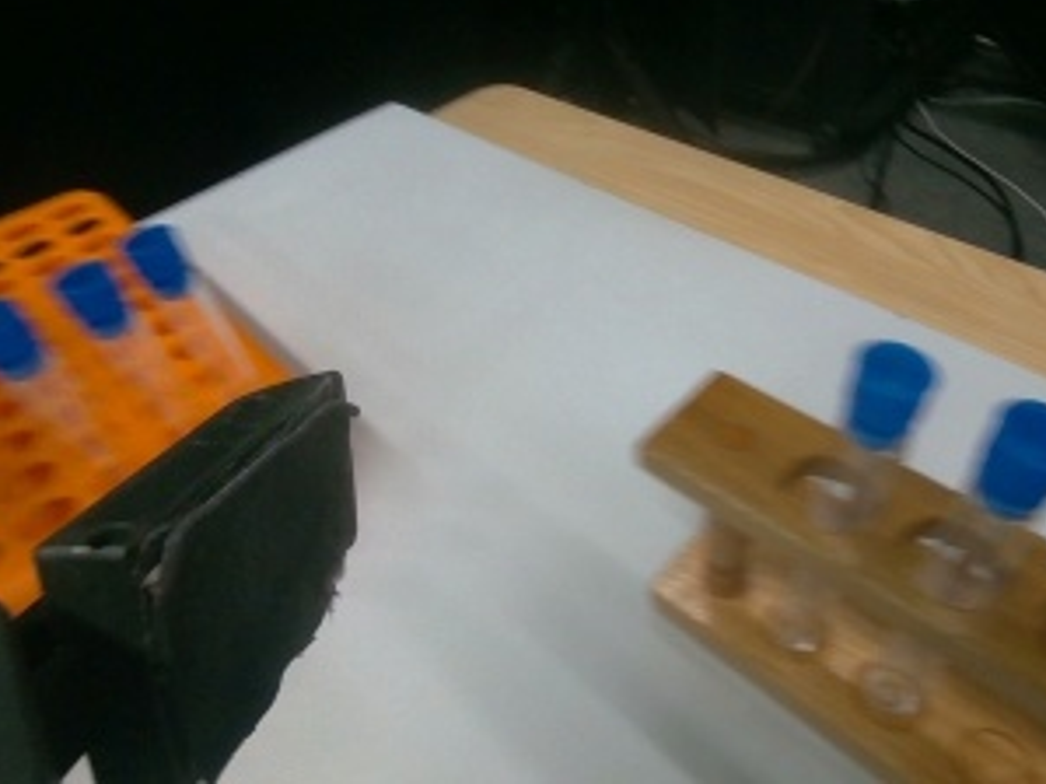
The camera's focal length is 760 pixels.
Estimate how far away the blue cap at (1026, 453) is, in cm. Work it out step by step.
Physical size ≈ 2.2 cm
Opposite edges: (1005, 517), (1043, 404)
Apparent size = √((1043 - 1005)² + (517 - 404)²) = 119 px
Depth = focal length · physical size / apparent size = 760 · 2.2 / 119 = 14.1 cm
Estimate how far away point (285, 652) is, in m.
0.073
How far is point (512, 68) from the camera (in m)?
1.540
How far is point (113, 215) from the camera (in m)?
0.375
